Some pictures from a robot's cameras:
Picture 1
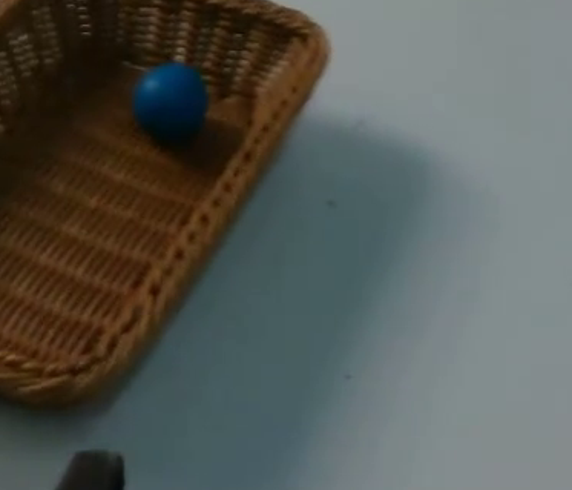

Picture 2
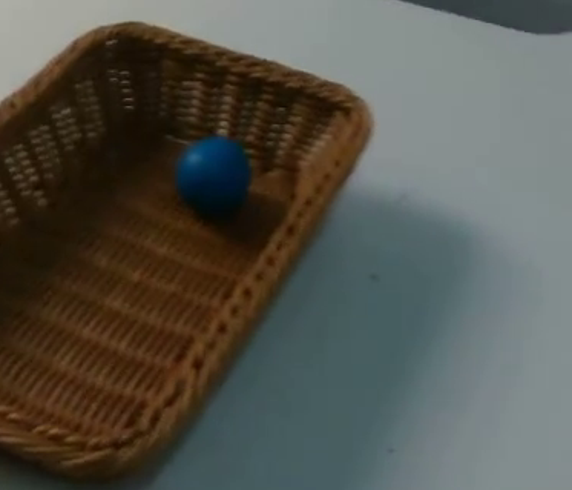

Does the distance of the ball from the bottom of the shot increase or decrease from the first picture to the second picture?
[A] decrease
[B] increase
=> [A] decrease
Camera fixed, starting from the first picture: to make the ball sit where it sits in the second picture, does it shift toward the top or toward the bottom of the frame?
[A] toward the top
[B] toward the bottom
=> [B] toward the bottom
